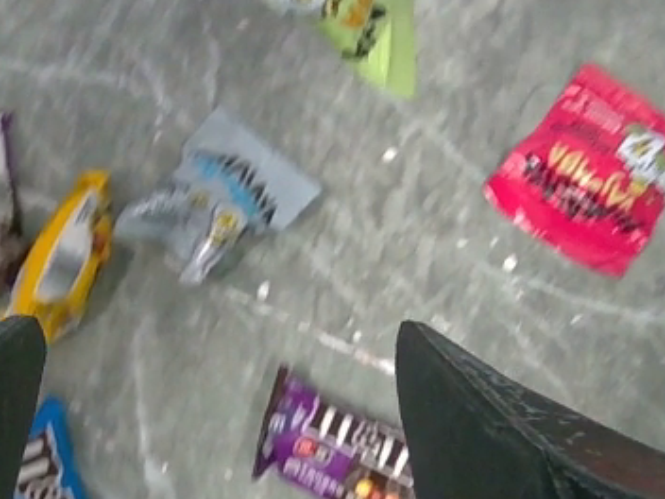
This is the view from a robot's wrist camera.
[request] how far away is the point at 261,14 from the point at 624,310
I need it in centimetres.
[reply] About 28.4 cm apart.
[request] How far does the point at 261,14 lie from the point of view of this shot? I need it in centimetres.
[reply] 48.1 cm from the camera.
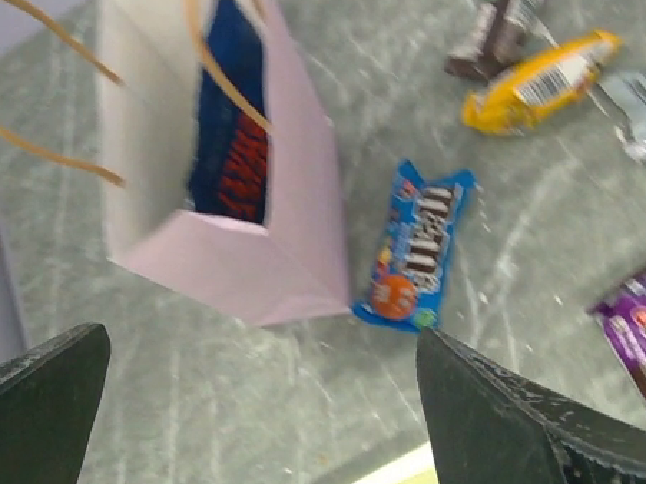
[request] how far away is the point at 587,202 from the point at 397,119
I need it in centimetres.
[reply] About 15.3 cm apart.
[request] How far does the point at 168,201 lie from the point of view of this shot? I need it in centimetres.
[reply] 31.4 cm from the camera.
